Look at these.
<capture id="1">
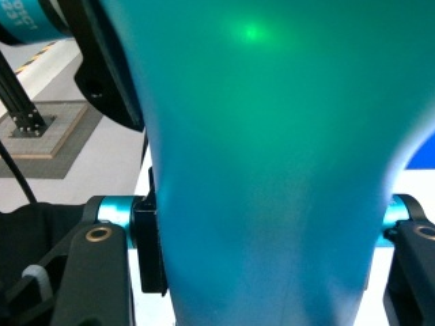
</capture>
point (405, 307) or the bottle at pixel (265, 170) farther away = point (405, 307)
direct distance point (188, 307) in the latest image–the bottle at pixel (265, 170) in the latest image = 4.9 cm
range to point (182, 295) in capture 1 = 7.8 cm
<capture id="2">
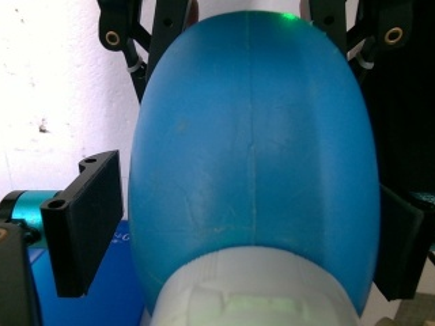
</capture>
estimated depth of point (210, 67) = 6.1 cm
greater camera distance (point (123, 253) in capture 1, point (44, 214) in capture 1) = point (44, 214) in capture 1
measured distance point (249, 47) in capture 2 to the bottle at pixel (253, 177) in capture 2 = 2.7 cm
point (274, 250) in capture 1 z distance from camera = 6.1 cm
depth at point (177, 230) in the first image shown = 6.6 cm
